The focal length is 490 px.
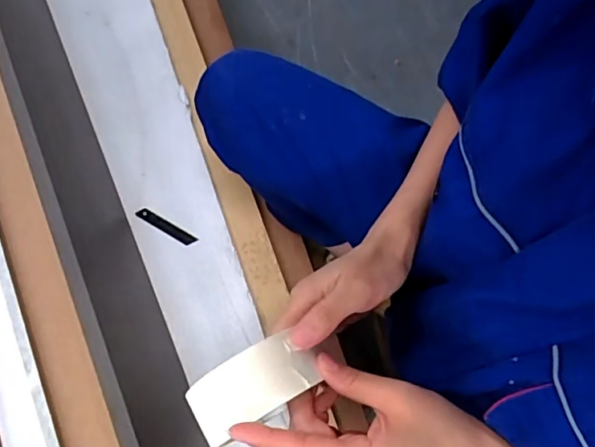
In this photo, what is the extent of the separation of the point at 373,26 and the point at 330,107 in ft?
1.964

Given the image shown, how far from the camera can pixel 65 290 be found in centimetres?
41.5

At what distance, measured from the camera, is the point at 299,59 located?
3.383 feet

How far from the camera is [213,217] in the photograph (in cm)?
73.3

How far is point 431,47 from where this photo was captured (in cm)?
106.6

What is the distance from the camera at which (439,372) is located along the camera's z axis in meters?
0.334

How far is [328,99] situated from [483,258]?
1.005 ft

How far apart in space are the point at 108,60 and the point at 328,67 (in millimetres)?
428

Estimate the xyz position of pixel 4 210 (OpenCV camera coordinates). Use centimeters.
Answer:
(-25.9, -1.1, 44.4)

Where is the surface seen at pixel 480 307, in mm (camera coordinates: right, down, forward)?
(117, 54, 309)

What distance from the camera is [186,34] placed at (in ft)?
2.804

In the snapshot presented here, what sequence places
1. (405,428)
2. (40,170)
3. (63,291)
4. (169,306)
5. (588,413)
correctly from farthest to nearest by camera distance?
(169,306) > (40,170) > (63,291) > (405,428) > (588,413)

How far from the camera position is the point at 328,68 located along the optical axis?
1.027m

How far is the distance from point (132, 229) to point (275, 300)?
237mm

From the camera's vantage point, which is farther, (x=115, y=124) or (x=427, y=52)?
(x=427, y=52)

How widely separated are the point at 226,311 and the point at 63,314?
30.4cm

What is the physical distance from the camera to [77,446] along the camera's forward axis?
0.373 meters

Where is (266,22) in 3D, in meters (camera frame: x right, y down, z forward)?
(-0.064, -0.414, 1.040)

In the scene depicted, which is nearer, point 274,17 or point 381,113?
point 381,113

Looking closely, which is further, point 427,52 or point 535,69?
point 427,52

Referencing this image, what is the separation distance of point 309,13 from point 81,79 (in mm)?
505

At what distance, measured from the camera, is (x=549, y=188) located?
279mm

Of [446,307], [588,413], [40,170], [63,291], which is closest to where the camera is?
[588,413]
